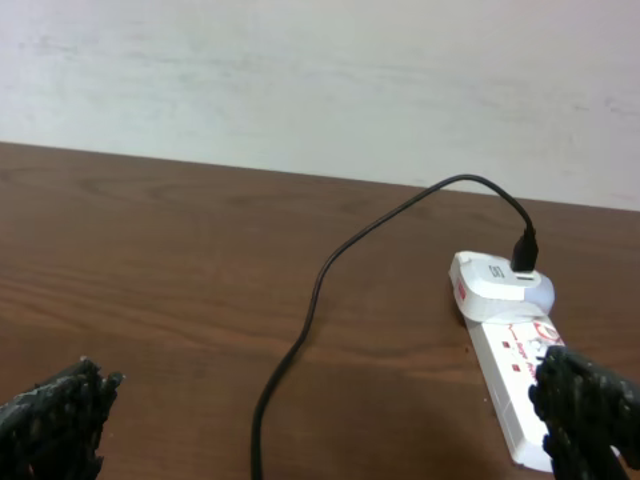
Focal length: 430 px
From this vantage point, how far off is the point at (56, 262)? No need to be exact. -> 40 cm
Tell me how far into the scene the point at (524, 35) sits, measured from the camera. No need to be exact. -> 51 cm
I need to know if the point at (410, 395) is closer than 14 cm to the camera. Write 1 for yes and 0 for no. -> 0
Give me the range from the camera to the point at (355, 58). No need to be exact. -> 54 cm
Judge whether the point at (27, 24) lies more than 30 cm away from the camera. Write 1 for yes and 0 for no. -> 1
